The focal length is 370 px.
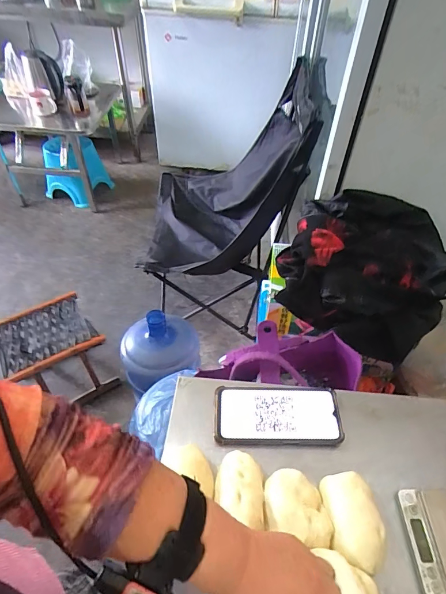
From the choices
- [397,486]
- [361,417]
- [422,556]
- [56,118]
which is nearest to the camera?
[422,556]

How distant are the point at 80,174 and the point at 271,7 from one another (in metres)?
1.32

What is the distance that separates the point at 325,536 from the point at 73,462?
0.27 meters

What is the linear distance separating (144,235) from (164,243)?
1.880ft

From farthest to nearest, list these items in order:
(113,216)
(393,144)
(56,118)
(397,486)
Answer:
(113,216) > (56,118) > (393,144) > (397,486)

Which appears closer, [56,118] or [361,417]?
[361,417]

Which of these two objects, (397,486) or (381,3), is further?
(381,3)

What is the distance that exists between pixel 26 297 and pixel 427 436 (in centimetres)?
168.7

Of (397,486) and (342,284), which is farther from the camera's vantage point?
(342,284)

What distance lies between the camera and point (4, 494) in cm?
25.4

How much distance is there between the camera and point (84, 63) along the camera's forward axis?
1988mm

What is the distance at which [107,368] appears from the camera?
1.43 m

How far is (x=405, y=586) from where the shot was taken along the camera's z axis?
1.230 feet

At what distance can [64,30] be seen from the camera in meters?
2.14

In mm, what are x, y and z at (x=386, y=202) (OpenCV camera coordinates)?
(368, -212, 837)

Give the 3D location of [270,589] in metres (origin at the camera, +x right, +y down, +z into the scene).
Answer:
(0.039, 0.242, 0.295)

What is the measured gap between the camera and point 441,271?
2.541 feet

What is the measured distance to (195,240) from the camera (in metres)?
1.51

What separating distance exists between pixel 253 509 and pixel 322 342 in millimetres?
430

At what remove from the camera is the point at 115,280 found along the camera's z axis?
1.80 m

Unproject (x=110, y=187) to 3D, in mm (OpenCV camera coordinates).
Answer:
(-691, -672, 2362)

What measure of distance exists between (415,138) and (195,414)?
27.70 inches

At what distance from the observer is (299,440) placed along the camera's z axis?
46.7cm
